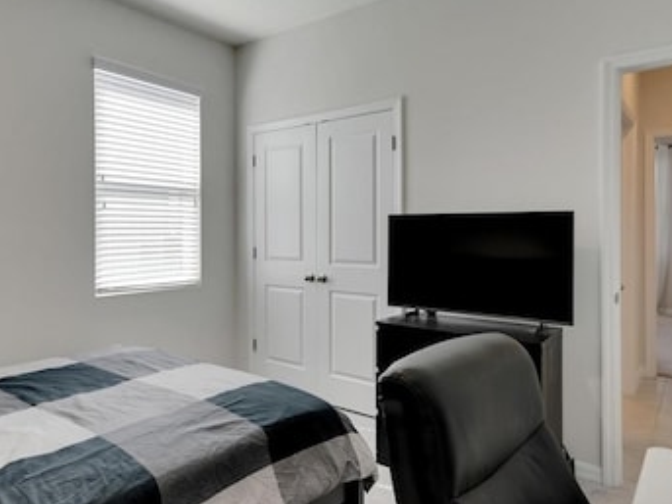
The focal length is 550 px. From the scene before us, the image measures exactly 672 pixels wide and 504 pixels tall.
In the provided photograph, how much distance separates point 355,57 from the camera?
12.3ft

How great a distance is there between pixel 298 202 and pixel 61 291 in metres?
1.76

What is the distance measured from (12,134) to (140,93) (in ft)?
3.21

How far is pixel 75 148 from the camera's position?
3.20 m

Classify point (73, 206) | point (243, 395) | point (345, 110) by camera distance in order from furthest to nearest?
point (345, 110) → point (73, 206) → point (243, 395)

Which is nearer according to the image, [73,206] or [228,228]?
[73,206]

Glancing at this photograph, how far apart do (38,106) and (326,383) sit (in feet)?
8.71

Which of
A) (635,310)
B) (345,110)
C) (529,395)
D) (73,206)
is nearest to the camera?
(529,395)

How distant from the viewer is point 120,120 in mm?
3489

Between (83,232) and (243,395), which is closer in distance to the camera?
(243,395)

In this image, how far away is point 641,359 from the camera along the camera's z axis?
4973 mm

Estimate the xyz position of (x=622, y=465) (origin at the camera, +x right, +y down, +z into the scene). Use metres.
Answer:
(1.44, 1.09, 3.13)

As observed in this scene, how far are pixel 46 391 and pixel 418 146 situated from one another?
2.52 meters

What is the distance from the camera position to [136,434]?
1.78 metres

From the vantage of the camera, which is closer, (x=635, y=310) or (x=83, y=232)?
(x=83, y=232)

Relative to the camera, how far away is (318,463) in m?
2.04

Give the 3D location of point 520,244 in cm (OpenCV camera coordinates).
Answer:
(92, -5, 297)

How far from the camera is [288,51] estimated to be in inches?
160

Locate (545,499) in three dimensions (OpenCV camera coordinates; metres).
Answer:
(0.41, 0.50, 1.21)

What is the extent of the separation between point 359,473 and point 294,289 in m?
2.06

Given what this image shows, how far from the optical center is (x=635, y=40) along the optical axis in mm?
2865

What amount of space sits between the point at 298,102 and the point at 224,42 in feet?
2.81

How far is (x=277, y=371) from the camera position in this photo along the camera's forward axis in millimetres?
4248
